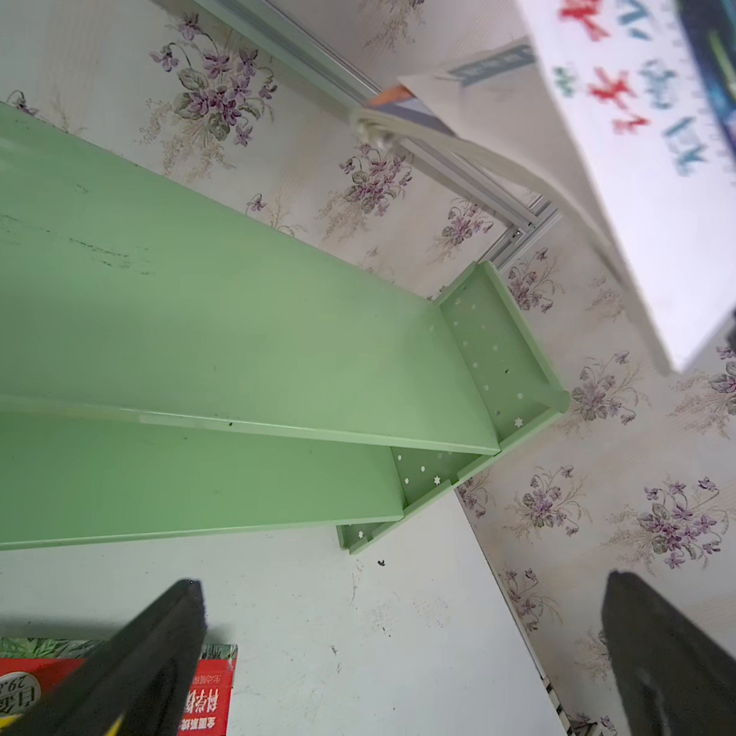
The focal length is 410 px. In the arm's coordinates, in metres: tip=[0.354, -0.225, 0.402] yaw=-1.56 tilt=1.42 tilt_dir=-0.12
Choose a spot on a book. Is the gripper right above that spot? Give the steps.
Book: at (626, 111)
Spot straight below the gripper: (201, 723)
Offset right in the image: about 0.007 m
Offset up in the image: about 0.107 m
Image right, in the arm's axes = (cos(yaw), sin(yaw)) = (cos(-1.56), sin(-1.56)) = (0.011, -1.000)
Image up, in the arm's axes = (-sin(yaw), cos(yaw)) = (1.000, 0.011)
Move = offset right * image right + offset up * image up = 0.007 * (0.011, -1.000) + 0.107 * (1.000, 0.011) = (0.107, -0.006) m
Target = tip + move = (0.354, -0.225) + (0.107, -0.006) = (0.461, -0.231) m
Distance to move = sqrt(0.107^2 + (-0.006)^2) = 0.107 m
Lined up (within 0.02 m)? 0.107 >= 0.02, so no
